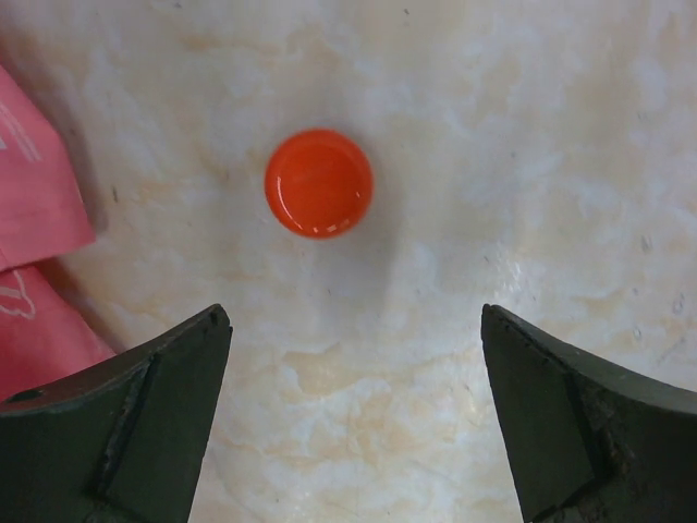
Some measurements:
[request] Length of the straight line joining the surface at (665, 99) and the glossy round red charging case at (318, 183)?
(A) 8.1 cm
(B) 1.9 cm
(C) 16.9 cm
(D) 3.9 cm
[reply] (C)
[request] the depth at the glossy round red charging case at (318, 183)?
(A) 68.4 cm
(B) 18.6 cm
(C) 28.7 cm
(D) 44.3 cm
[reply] (B)
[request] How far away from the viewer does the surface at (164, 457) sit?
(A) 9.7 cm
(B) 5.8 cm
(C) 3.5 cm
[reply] (A)
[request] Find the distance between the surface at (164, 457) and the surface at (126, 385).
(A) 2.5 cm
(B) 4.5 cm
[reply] (A)
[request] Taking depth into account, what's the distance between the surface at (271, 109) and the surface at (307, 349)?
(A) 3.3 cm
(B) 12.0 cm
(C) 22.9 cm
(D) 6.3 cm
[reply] (B)
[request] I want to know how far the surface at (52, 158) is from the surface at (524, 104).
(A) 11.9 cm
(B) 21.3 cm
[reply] (B)
